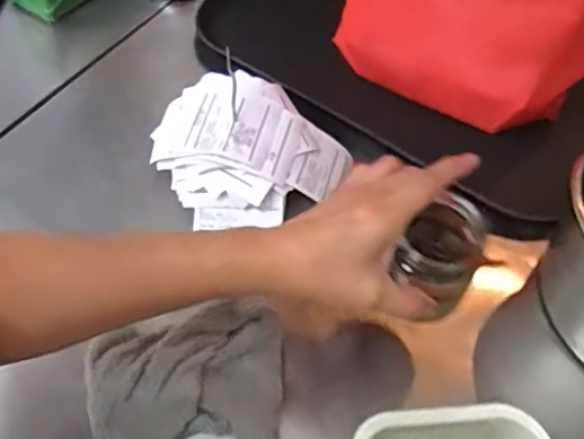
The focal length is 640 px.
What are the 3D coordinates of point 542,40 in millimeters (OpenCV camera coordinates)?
(210, -153, 546)

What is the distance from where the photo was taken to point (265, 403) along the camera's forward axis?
0.482m

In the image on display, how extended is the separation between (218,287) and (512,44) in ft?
1.095

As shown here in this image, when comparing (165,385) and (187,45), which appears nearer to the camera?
(165,385)

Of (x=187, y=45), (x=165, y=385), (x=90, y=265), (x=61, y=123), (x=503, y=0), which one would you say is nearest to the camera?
(x=90, y=265)

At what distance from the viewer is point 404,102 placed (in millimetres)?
687

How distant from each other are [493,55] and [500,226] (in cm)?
15.8

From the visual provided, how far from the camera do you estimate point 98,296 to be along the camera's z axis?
388 mm

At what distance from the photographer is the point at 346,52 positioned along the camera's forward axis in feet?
2.190

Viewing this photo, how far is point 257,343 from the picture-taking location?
503 millimetres

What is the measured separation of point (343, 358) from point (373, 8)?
1.020 feet

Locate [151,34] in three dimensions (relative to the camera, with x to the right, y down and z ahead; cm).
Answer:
(-16.3, -21.4, 70.5)

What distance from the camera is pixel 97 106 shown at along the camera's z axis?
61.9 cm

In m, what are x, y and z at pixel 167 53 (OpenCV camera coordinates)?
(-0.138, -0.183, 0.676)

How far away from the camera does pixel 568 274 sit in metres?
0.559

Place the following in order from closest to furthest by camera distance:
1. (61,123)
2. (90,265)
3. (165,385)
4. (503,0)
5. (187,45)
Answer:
(90,265) < (165,385) < (503,0) < (61,123) < (187,45)

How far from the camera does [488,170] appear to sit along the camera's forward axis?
64.7cm

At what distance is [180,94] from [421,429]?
14.15 inches

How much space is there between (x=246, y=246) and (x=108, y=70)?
343mm

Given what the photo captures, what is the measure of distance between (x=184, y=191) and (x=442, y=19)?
272 millimetres

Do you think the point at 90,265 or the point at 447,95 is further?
the point at 447,95

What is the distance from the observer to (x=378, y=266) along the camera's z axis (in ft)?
1.369

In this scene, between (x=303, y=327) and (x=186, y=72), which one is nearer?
(x=303, y=327)
